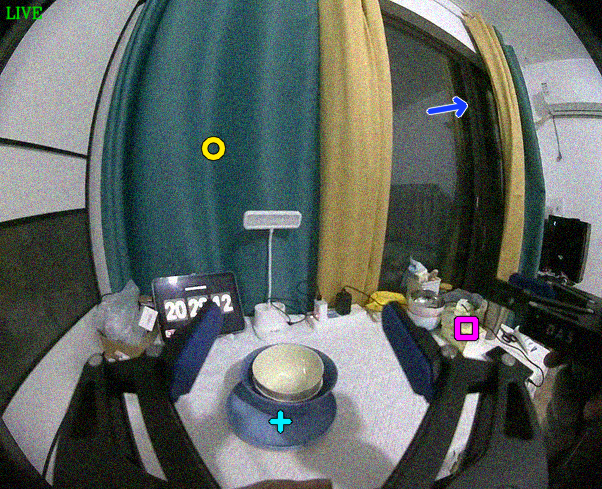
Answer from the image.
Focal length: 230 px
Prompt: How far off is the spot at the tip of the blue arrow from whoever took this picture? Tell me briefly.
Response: It's 0.977 m away.

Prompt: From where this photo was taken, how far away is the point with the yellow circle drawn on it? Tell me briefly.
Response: Approximately 0.588 m.

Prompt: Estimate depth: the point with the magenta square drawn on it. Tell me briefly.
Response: It's roughly 0.482 m from the lens.

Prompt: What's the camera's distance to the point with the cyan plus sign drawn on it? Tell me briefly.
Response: Maybe 0.318 m.

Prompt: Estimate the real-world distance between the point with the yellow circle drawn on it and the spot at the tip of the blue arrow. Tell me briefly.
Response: Around 1.456 m, point to point.

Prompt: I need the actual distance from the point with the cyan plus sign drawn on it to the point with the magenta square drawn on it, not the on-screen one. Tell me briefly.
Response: Roughly 0.527 m in a straight line.

